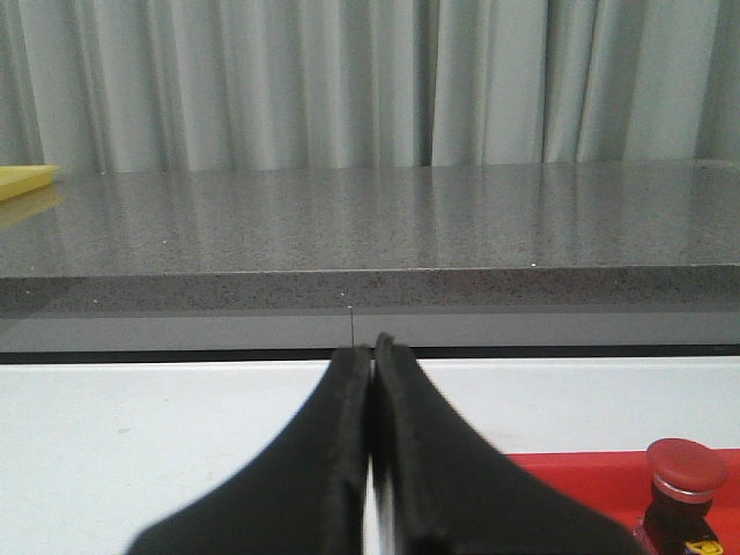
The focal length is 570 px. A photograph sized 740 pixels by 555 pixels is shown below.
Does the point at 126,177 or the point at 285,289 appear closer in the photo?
the point at 285,289

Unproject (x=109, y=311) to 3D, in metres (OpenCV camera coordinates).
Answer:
(-0.267, 0.061, 0.584)

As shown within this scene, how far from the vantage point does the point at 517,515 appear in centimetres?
6.1

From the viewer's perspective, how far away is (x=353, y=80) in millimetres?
1041

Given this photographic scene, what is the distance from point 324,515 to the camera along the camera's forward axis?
6.2cm

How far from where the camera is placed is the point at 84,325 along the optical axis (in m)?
0.589

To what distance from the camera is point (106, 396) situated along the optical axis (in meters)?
0.534

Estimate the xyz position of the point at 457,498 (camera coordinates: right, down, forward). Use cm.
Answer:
(1.0, 2.8, 6.4)

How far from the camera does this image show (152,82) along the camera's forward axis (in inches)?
43.10

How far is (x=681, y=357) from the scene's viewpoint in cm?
56.1

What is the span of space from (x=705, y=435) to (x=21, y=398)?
59.8 cm

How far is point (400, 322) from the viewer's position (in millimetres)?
576

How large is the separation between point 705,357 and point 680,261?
0.102 meters

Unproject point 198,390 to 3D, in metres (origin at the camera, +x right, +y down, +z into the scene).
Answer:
(-0.163, 0.131, 0.538)

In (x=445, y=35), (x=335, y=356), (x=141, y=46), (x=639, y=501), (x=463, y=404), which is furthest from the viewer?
(x=141, y=46)

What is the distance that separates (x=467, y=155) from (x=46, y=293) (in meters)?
0.771

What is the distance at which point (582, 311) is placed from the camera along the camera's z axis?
565 millimetres

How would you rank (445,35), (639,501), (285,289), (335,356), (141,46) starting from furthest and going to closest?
(141,46) > (445,35) > (285,289) > (639,501) > (335,356)

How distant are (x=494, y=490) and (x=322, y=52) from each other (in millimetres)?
1040

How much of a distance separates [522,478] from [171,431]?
1.525 feet

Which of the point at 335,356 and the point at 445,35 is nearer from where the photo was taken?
the point at 335,356

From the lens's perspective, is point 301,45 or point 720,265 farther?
point 301,45

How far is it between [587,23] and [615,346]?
2.199 ft
